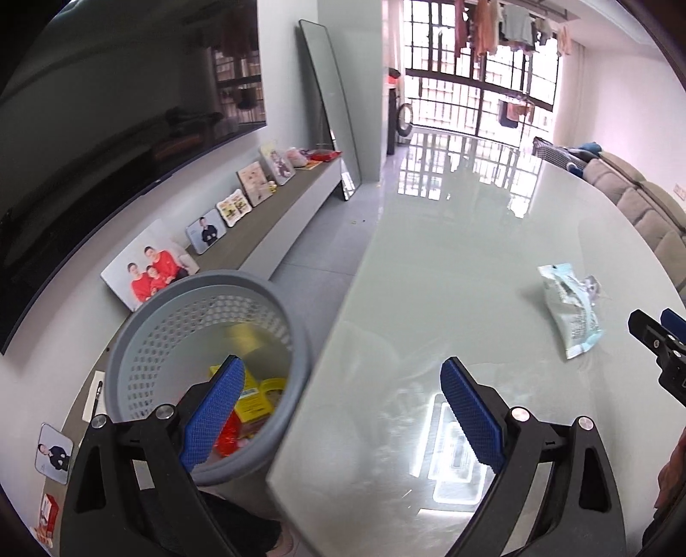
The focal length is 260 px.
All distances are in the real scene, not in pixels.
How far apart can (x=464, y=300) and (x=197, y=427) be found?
0.843ft

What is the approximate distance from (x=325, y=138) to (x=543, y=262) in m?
1.969

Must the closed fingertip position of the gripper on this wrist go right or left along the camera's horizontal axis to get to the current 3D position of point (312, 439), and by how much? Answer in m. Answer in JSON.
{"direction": "left", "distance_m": 0.021}

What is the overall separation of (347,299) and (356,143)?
2172mm

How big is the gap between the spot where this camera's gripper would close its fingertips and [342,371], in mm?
81

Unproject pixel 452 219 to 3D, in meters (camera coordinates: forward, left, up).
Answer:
(0.369, -0.166, 0.102)

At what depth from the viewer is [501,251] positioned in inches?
12.33

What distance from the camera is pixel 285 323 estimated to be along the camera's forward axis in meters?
0.288

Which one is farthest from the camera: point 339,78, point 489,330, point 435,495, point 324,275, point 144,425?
point 339,78

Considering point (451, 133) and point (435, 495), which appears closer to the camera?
point (435, 495)

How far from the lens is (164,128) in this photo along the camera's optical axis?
591 millimetres

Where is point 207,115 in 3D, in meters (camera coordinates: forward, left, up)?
(0.745, 0.517, 0.649)

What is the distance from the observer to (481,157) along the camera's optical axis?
2.134 feet

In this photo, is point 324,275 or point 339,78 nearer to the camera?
point 324,275

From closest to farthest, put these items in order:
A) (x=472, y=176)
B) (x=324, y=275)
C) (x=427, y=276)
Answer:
(x=427, y=276), (x=472, y=176), (x=324, y=275)

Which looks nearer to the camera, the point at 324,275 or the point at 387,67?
the point at 324,275

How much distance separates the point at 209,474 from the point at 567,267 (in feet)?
1.424

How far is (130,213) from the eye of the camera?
0.631 meters

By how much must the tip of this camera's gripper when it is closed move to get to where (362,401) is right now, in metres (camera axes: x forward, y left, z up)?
(0.055, -0.014, -0.052)

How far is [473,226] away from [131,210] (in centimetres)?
94.9

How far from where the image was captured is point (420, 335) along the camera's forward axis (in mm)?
226

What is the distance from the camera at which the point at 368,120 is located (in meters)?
1.884

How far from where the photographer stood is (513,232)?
1.141 feet

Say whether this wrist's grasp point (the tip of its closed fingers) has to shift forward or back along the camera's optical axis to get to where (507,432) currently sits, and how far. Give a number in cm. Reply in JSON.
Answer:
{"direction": "back", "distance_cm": 7.1}

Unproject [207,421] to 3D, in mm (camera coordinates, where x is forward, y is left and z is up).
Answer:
(70, 45, -44)

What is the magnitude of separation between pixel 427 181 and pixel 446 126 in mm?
3656

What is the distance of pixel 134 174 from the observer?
54.5 centimetres
